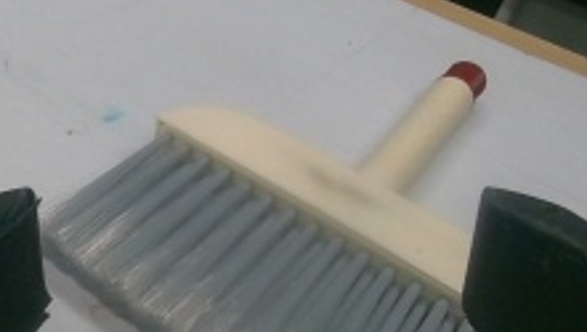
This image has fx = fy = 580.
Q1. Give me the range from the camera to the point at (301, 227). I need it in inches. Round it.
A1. 8

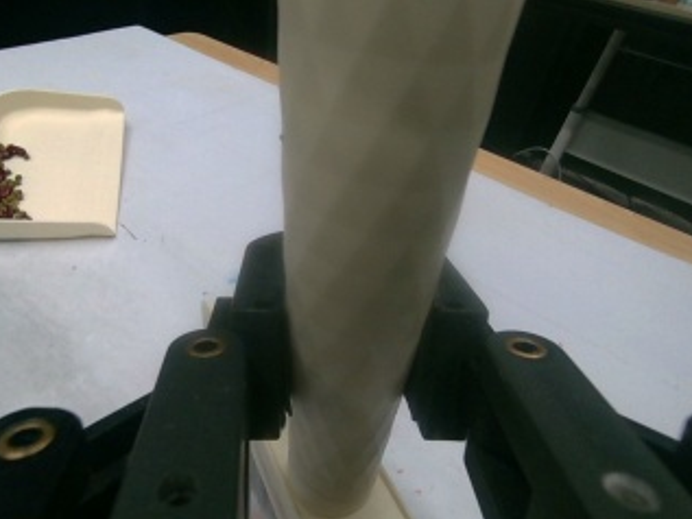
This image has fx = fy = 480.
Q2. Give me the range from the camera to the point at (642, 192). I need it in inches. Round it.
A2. 64

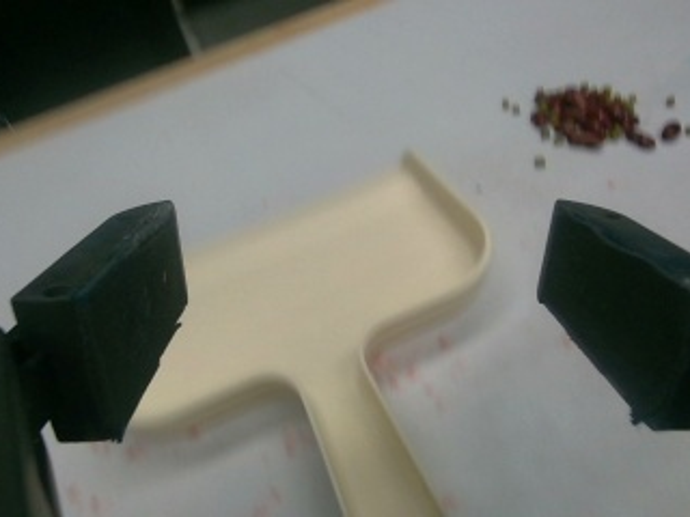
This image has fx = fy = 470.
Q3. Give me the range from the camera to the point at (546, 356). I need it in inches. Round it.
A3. 9

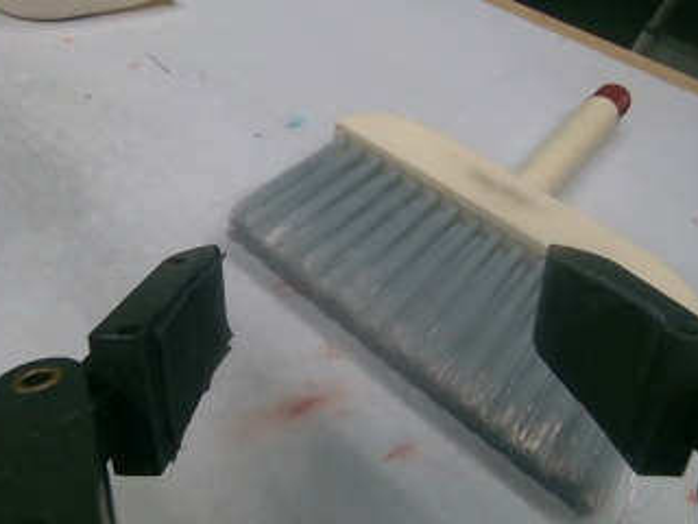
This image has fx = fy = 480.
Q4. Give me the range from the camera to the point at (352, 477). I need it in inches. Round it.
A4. 5

